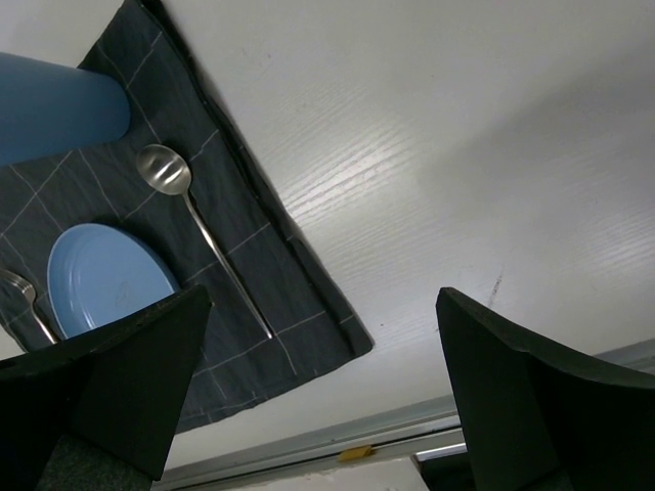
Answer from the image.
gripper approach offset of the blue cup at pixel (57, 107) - 19.1 centimetres
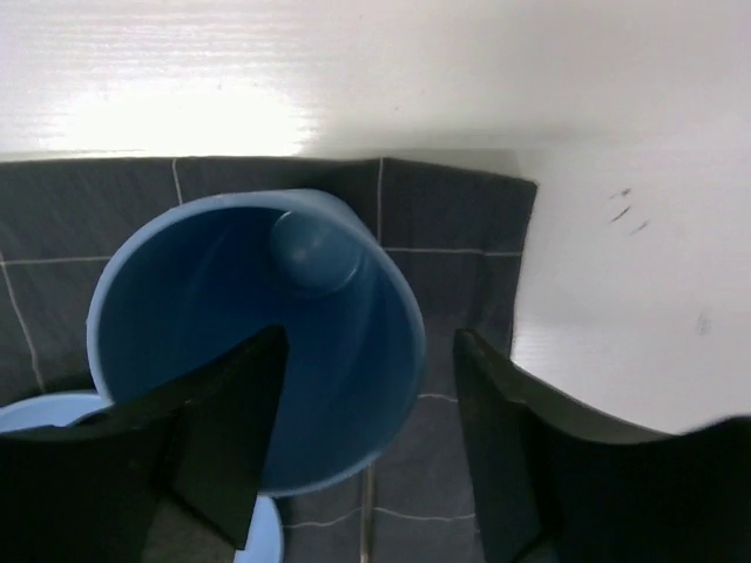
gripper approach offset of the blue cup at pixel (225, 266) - 4.6 centimetres
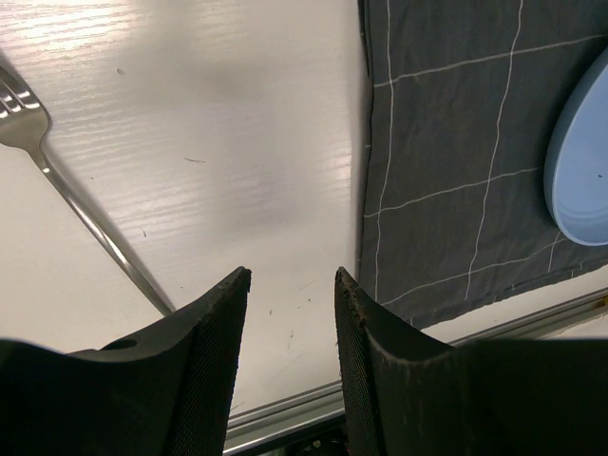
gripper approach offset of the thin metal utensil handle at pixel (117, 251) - 5.1 centimetres
